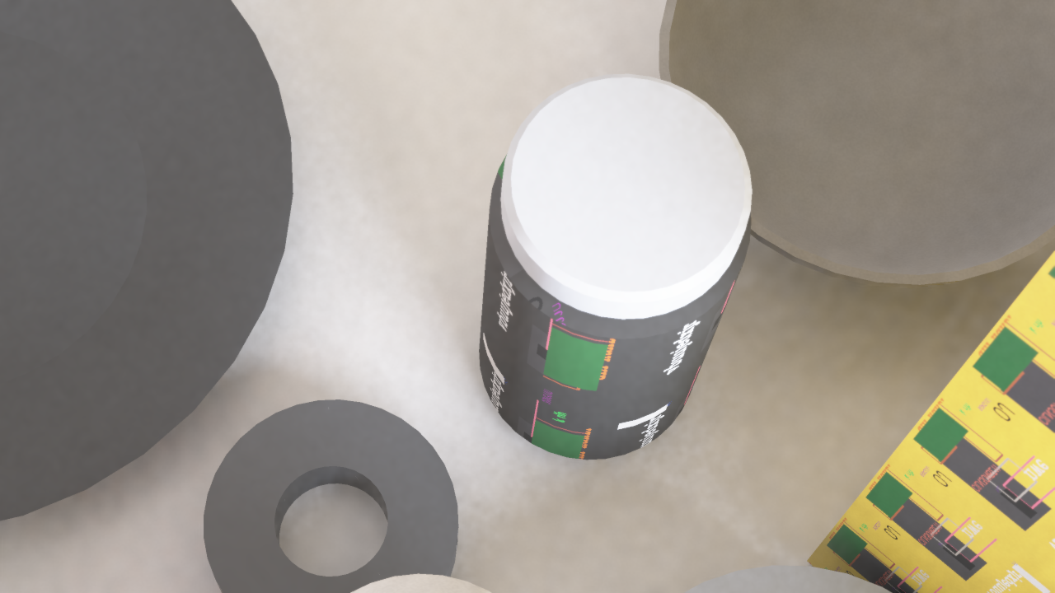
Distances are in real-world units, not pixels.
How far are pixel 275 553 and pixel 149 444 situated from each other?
4.8cm

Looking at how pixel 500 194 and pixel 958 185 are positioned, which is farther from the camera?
pixel 958 185

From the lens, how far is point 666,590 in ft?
1.870

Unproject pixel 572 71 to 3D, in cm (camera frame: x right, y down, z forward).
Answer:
(1.4, -7.2, 62.8)

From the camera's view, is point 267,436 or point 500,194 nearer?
point 500,194

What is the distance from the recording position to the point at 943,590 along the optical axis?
513 mm

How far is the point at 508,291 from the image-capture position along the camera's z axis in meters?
0.489

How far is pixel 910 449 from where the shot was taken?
1.504 feet

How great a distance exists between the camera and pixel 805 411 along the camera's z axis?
59.1 centimetres

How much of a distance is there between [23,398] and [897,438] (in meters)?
0.260

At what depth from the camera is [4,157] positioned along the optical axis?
604 millimetres

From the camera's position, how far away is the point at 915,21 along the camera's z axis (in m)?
0.631

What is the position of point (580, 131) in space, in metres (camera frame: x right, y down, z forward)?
(0.013, -0.040, 0.473)

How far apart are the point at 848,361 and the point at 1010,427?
0.185m

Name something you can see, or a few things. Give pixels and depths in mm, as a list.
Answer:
- bowl (883, 127): 622 mm

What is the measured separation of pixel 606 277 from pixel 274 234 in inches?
6.08

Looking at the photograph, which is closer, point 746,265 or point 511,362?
point 511,362

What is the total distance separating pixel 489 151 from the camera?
617mm
